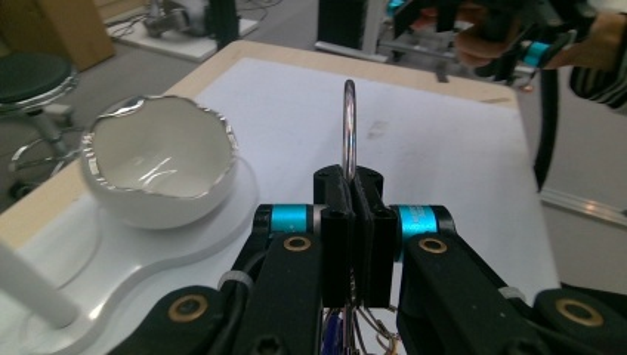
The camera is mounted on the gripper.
Estimate the distance between the camera and the bowl @ x=158, y=170. A rough figure will do.
=> about 0.33 m
Quick check: how far is the bowl @ x=158, y=170 from point x=581, y=277? A rough figure will do.
=> about 1.48 m
Need to know how much deeper point x=581, y=277 is than point x=187, y=114. A rough figure will do.
=> about 0.84 m
Estimate the distance between the camera and point x=391, y=98. A rough figure will do.
=> about 0.56 m
Point x=336, y=299 is how far from the camera? A rough figure will do.
=> about 0.08 m
Which is nearer to us in this shot, point x=448, y=258 or point x=79, y=124?
=> point x=448, y=258
distance from point x=79, y=124 to point x=391, y=98? A rough figure will do.
=> about 1.50 m
Between point x=187, y=114 and point x=448, y=258, how far is it? A rough figure will do.
=> about 0.32 m
